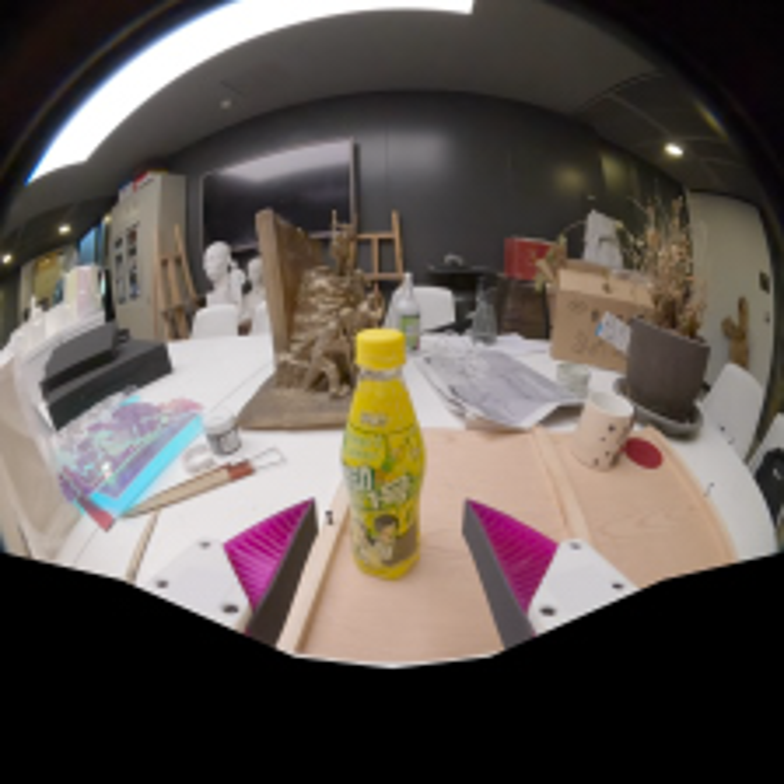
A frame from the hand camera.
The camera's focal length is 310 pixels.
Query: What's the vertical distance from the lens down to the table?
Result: ~277 millimeters
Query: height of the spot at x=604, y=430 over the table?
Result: ~68 millimeters
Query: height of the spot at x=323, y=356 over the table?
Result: ~107 millimeters
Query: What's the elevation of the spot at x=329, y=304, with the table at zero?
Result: ~179 millimeters
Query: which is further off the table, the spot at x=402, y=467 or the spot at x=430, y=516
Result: The spot at x=402, y=467
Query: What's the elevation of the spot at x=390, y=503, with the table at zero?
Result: ~116 millimeters
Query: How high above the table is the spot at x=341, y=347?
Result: ~121 millimeters
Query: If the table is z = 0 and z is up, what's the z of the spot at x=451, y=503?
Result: ~0 millimeters
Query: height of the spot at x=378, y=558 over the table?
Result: ~44 millimeters
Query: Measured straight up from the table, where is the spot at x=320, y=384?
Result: ~43 millimeters
